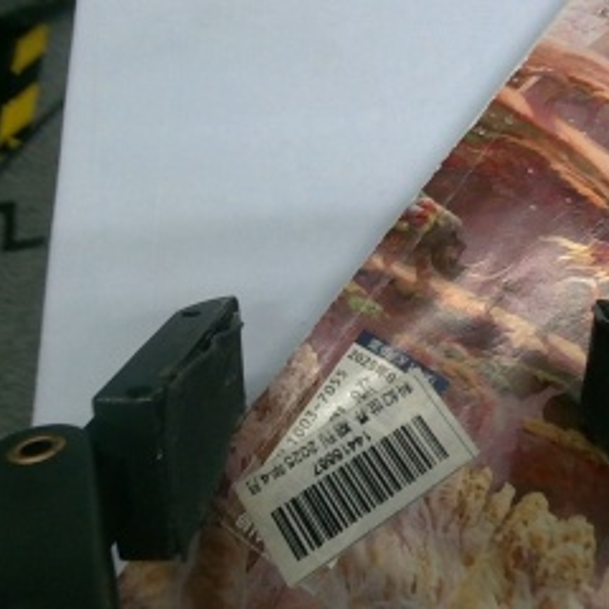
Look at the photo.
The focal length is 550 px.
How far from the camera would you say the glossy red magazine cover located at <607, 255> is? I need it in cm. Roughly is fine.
12 cm
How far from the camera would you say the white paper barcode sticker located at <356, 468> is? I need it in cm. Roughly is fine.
10 cm
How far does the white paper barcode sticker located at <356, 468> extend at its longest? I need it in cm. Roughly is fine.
4 cm
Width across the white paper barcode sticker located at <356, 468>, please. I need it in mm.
20 mm
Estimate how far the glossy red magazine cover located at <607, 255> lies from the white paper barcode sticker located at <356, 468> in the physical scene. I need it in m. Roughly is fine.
0.07 m
